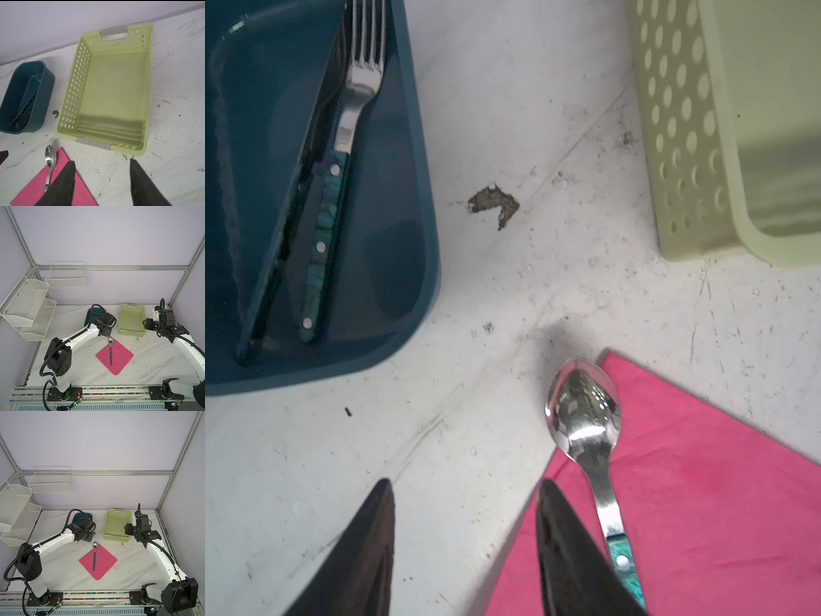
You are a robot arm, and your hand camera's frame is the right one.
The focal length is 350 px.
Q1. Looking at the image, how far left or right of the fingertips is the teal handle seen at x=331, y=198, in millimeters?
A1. Left by 84 millimeters.

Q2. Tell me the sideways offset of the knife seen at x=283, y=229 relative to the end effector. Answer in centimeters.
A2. Left by 10.8 centimeters.

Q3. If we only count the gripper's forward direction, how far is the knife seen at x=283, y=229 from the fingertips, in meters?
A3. 0.144 meters.

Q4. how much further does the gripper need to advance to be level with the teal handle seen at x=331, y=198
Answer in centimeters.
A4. 16.5 centimeters.

